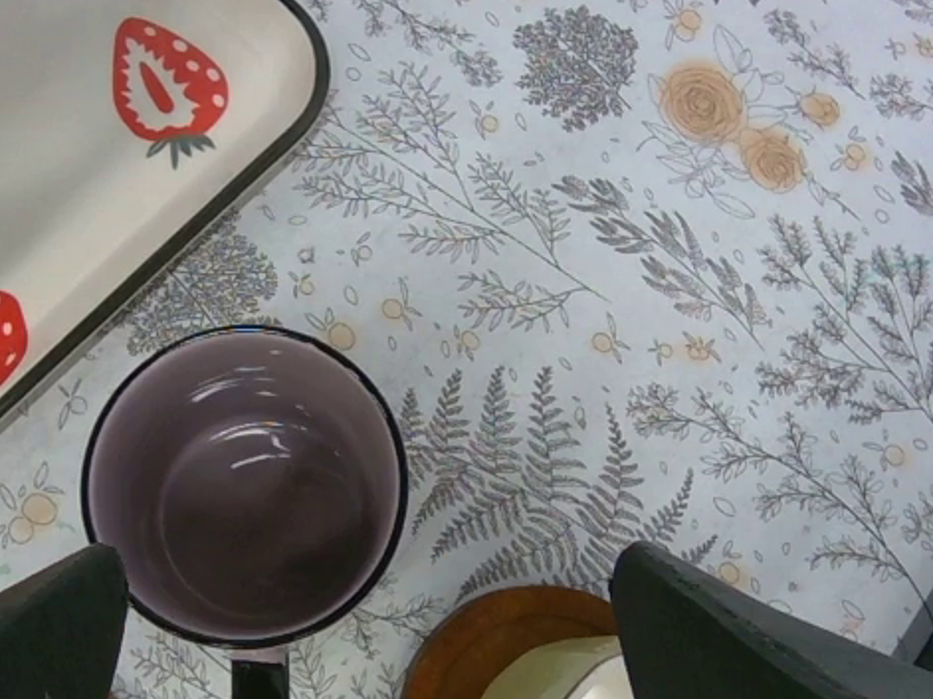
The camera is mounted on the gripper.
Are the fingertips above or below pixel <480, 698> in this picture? above
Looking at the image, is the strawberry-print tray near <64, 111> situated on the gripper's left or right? left
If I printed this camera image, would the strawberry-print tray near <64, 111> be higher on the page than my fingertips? yes
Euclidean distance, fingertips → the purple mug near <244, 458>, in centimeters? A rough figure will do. approx. 18 cm
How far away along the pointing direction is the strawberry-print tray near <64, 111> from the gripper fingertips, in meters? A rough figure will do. approx. 0.25 m
